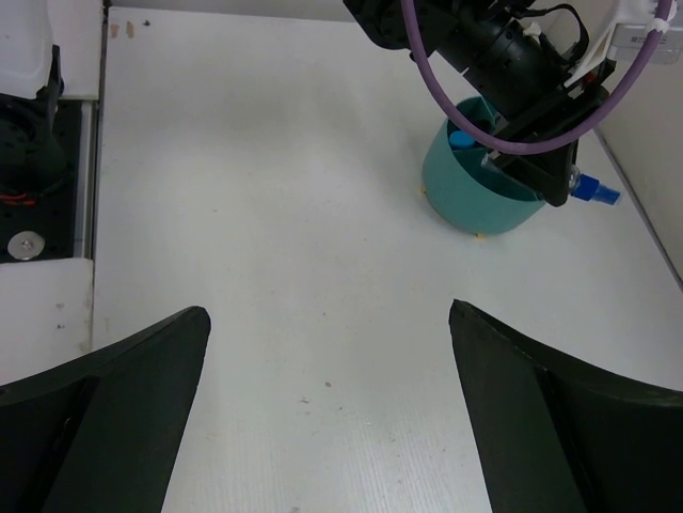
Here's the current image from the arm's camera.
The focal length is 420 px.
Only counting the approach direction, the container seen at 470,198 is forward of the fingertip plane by 256 mm.
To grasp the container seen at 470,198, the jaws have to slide right.
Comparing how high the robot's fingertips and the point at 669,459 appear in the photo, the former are higher.
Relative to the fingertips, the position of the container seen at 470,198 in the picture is higher.
